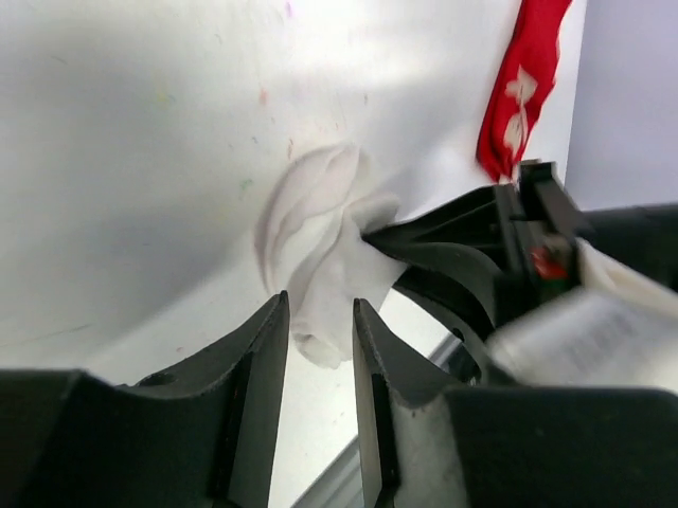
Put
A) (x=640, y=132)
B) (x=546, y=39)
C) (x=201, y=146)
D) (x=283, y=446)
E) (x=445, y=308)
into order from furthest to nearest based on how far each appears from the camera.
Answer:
(x=640, y=132) > (x=546, y=39) > (x=283, y=446) > (x=445, y=308) > (x=201, y=146)

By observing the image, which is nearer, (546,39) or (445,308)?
(445,308)

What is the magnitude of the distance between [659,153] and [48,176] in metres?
0.660

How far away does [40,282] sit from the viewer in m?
0.137

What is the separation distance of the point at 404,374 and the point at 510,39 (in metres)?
0.371

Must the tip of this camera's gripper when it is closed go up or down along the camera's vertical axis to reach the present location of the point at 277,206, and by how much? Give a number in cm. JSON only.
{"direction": "up", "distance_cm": 4.2}

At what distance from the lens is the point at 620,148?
0.561 m

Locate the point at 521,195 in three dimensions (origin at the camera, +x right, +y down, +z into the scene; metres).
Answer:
(0.089, -0.030, 0.199)

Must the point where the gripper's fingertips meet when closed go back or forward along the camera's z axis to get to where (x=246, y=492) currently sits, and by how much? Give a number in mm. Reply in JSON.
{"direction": "back", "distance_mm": 67}

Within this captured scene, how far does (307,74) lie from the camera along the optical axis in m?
0.201

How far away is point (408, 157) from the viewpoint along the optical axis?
28.1 cm

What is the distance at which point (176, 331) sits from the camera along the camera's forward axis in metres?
0.179

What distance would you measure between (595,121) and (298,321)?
1.836 feet

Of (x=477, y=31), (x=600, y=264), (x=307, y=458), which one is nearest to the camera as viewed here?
(x=600, y=264)

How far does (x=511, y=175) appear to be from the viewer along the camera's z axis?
38.1 centimetres

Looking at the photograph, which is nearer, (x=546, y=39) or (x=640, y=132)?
(x=546, y=39)

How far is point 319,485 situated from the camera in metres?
0.290

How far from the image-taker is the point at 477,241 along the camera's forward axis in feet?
0.647

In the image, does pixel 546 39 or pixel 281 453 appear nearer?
pixel 281 453

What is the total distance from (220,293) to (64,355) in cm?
6.6

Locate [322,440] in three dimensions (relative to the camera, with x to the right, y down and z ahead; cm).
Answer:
(-1.0, 12.5, 28.1)

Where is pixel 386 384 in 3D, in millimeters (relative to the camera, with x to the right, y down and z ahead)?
(9, 23, 74)

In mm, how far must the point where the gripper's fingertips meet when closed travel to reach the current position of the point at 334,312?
64

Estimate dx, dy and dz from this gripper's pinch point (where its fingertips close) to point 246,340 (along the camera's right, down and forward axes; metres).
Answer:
(-0.016, 0.002, -0.050)

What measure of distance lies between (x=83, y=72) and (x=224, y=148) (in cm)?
5.7

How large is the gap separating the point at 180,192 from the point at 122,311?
0.170 ft

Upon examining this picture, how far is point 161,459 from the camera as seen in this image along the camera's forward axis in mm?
50
